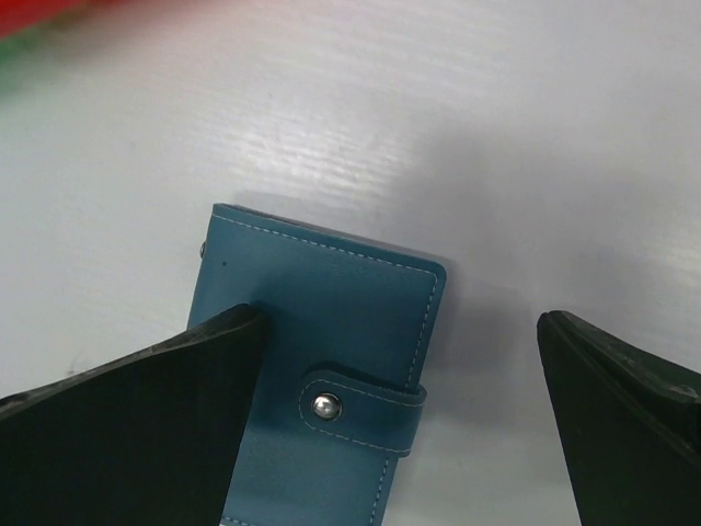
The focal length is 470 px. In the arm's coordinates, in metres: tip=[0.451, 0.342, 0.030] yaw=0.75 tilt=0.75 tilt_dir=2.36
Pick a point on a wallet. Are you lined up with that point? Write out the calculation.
Wallet: pixel (346, 295)
Where the gripper would land if it went straight down: (401, 318)
Gap right in the image ≈ -0.017 m
Gap up in the image ≈ 0.007 m
Image right, in the arm's axes = (cos(yaw), sin(yaw)) = (cos(0.75), sin(0.75)) = (0.732, 0.682)
Image up, in the arm's axes = (-sin(yaw), cos(yaw)) = (-0.682, 0.732)
Move = gap right * image right + gap up * image up = -0.017 * (0.732, 0.682) + 0.007 * (-0.682, 0.732) = (-0.017, -0.006) m
New position = tip + move = (0.451, 0.342) + (-0.017, -0.006) = (0.434, 0.336) m
Distance to move = sqrt((-0.017)^2 + (-0.006)^2) = 0.018 m
Lined up (within 0.02 m)? 0.018 < 0.02, so yes
